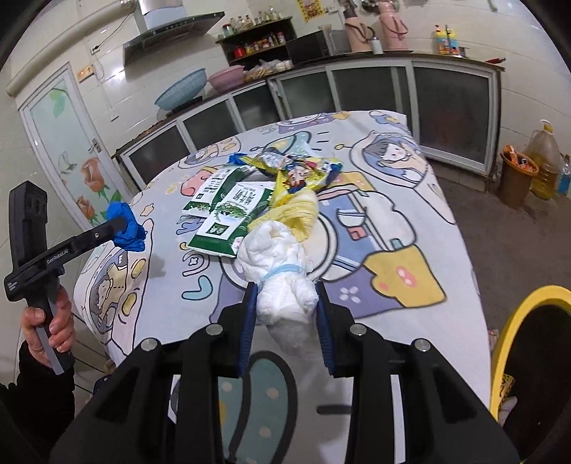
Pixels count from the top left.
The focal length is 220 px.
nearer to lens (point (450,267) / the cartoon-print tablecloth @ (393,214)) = point (450,267)
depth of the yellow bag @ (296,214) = 26.8 cm
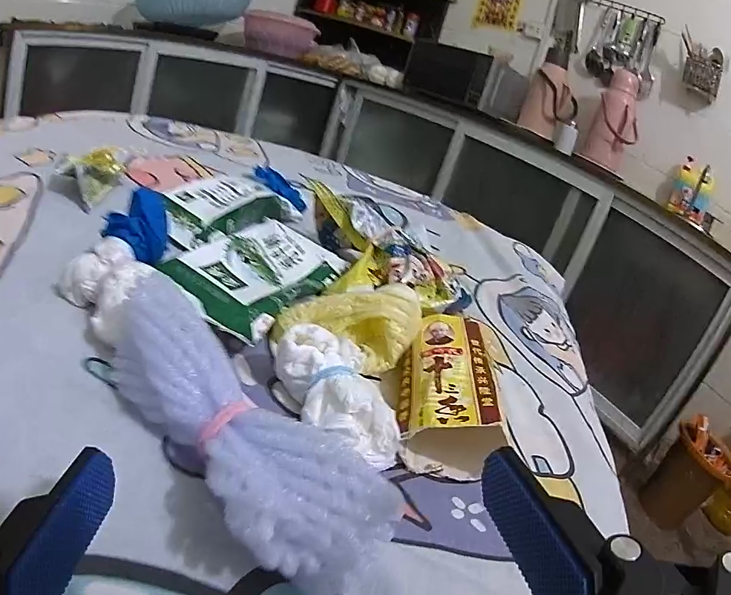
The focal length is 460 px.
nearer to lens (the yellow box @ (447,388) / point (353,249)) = the yellow box @ (447,388)
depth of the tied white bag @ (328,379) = 22.2 cm
